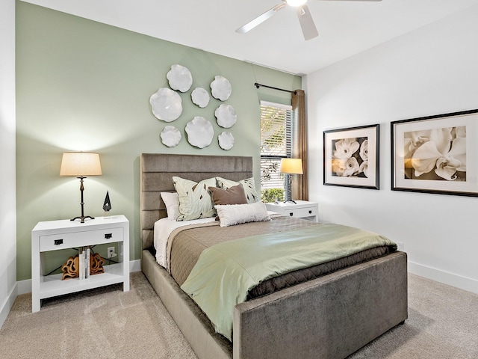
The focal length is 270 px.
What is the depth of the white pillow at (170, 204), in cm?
304.1
